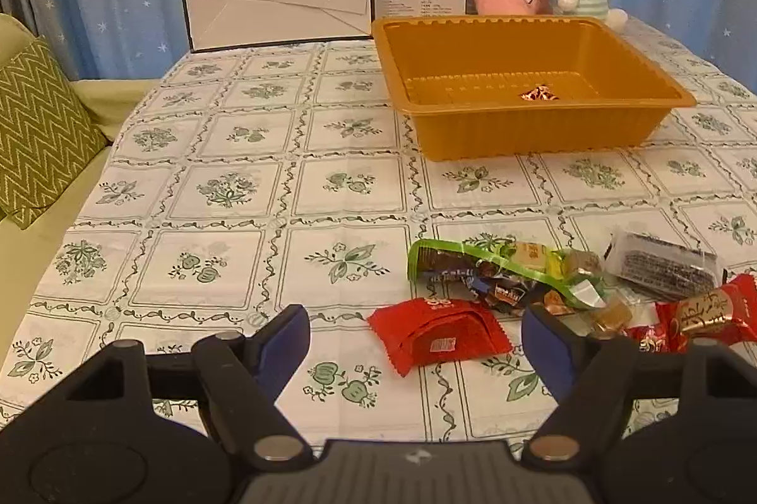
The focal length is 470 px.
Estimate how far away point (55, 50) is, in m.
1.038
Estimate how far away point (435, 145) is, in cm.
37.4
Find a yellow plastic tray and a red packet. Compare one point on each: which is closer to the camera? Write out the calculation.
Yellow plastic tray: pixel (459, 74), depth: about 51.7 cm
Red packet: pixel (420, 330), depth: about 22.8 cm
Compare the depths: 22.8 < 51.7
Answer: red packet
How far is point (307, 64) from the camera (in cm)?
55.7
